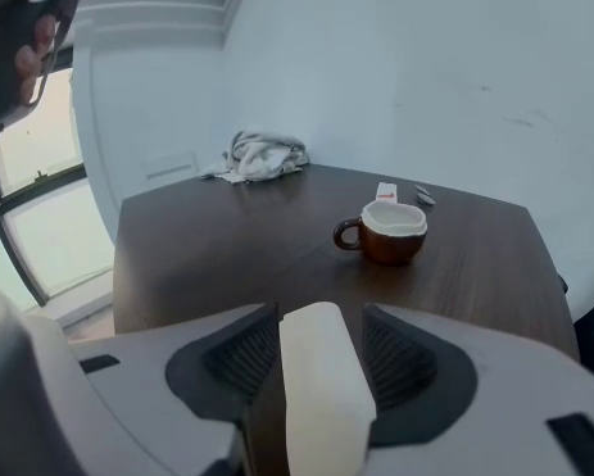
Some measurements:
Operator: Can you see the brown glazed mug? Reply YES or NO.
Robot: YES.
